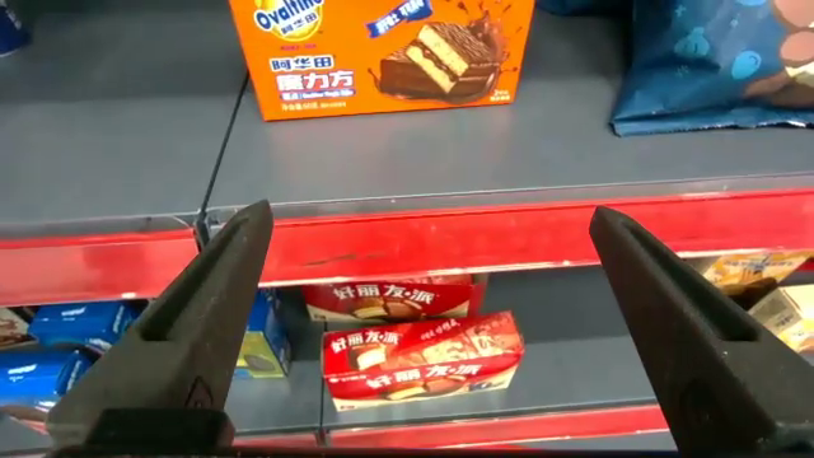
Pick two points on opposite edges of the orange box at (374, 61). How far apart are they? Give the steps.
True size ≈ 17.8 cm
Edge pixels: (247, 61), (522, 61)
Size in pixels = 522 - 247 = 275 px
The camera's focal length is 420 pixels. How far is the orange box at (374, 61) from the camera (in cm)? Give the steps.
Depth = focal length * true size / size in pixels = 420 * 17.8 / 275 = 27.2 cm
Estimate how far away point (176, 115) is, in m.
0.301
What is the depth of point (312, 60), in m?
0.262
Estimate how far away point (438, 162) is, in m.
0.262
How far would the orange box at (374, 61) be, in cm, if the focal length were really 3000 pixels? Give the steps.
Depth = focal length * true size / size in pixels = 3000 * 17.8 / 275 = 194.2 cm
